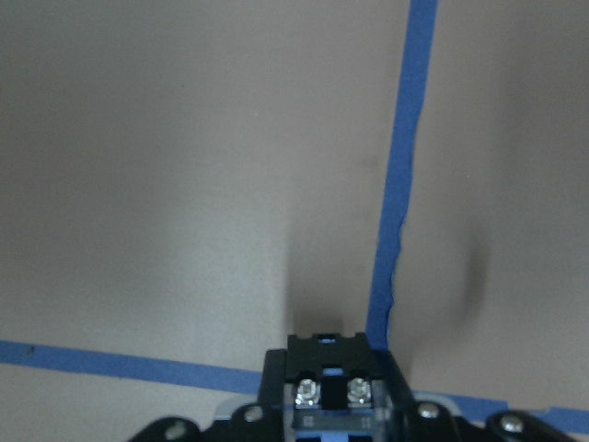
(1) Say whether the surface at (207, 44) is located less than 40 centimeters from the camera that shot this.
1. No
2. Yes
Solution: 2
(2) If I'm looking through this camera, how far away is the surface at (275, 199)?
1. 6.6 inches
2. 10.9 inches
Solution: 1
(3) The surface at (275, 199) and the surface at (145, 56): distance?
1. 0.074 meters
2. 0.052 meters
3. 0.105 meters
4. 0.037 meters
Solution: 1
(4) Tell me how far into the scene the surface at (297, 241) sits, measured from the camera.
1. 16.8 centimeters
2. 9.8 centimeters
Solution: 1
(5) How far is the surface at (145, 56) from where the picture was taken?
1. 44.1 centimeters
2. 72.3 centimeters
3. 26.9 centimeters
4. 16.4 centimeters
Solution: 4
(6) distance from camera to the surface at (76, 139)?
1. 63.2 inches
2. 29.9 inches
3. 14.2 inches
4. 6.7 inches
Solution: 4
